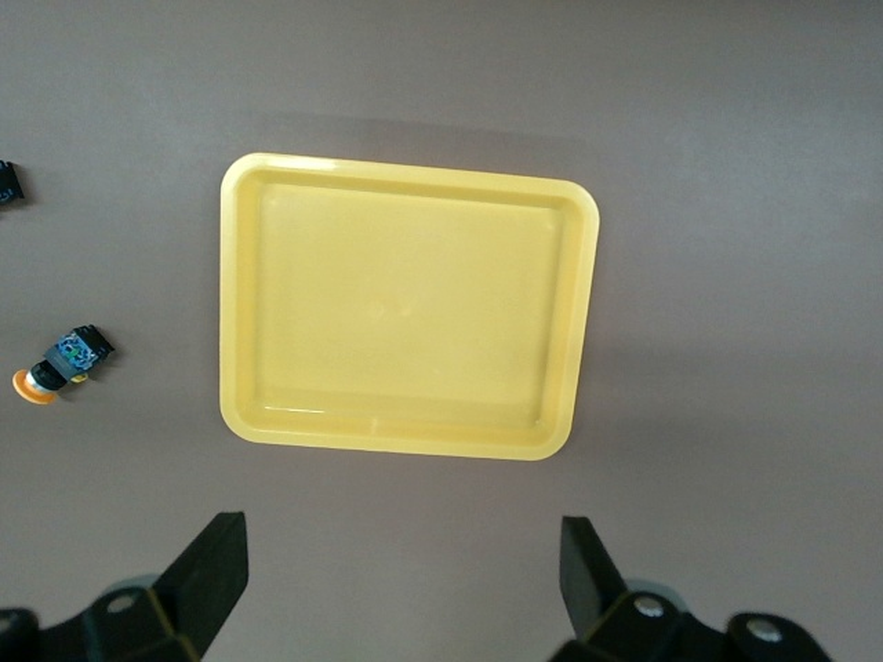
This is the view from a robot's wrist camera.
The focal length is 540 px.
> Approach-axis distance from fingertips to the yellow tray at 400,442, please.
34.3 centimetres forward.
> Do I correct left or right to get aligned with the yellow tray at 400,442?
Left, I think.
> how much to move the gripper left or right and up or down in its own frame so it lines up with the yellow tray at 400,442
It's 2.8 centimetres left and 8.5 centimetres down.
